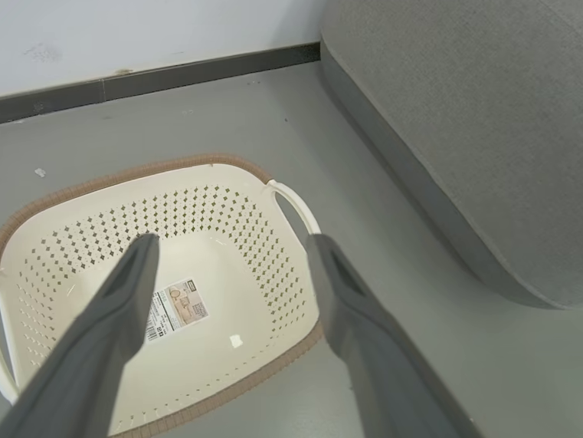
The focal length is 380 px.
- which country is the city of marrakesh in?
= morocco
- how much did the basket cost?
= can't tell from the photo
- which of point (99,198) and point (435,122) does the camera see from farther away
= point (435,122)
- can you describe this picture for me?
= a gripper's two grey fingers are held over a cream basket with a brown rim on a grey floor, next to a large grey upholstered piece and a white wall.
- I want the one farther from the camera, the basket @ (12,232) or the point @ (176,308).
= point @ (176,308)
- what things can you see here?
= there's a plastic laundry-style basket with a label in it, a big grey fabric-covered object, a wall with a dark baseboard, and two gripper fingers.
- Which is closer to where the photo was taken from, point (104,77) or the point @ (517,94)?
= point @ (517,94)
